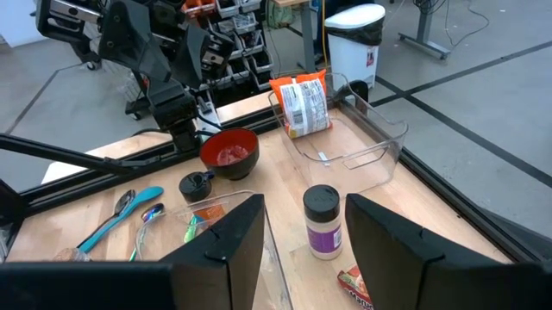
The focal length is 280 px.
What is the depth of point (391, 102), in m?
2.14
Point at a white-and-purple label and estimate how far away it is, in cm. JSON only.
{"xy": [324, 241], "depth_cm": 36.3}
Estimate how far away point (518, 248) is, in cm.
34.6
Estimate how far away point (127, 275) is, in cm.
3.4
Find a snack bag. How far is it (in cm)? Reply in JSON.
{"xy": [299, 91], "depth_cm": 55.2}
